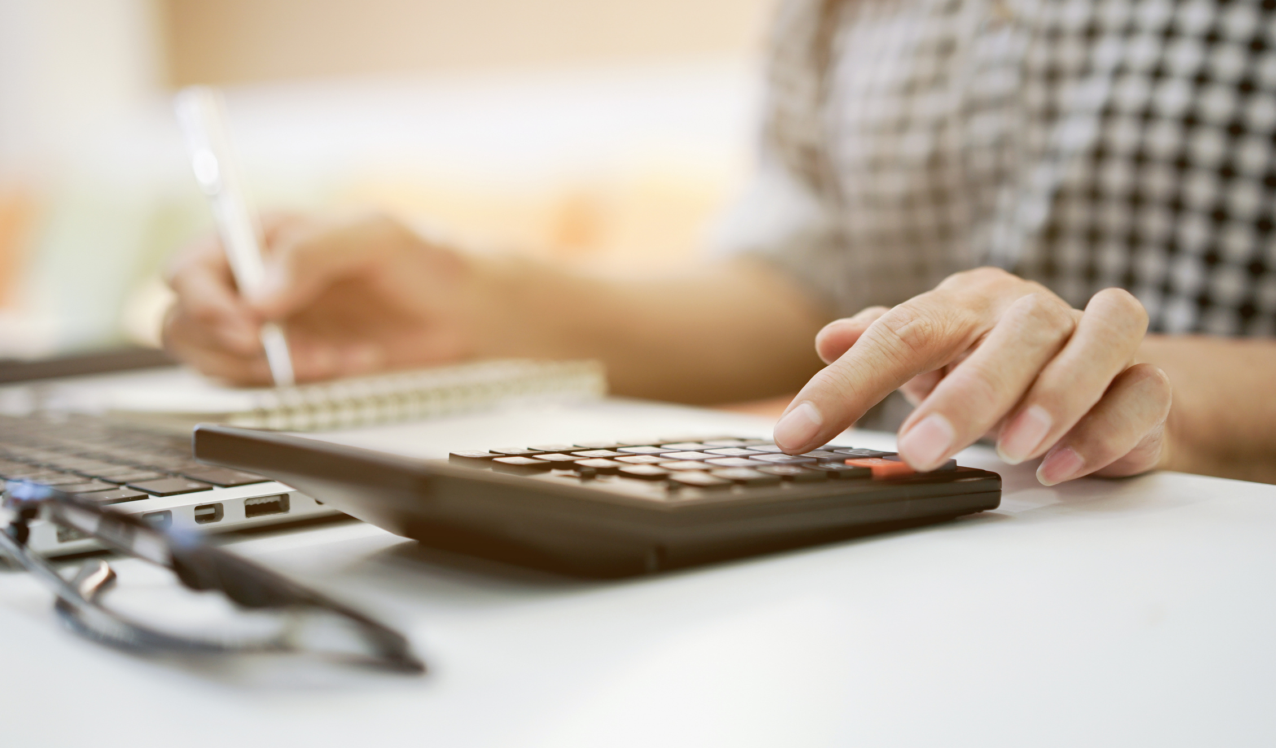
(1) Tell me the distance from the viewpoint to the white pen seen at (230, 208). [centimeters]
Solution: Somewhere near 54 cm.
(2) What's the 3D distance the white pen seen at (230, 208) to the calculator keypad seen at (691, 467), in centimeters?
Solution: approx 33 cm
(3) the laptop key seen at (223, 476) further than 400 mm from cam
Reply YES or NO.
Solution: NO
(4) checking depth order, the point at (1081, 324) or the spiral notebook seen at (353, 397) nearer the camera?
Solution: The point at (1081, 324), by the look of it.
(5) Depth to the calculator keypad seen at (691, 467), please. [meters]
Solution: The calculator keypad seen at (691, 467) sits about 0.28 m away.
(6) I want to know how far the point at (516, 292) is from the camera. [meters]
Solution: Close to 0.59 m.
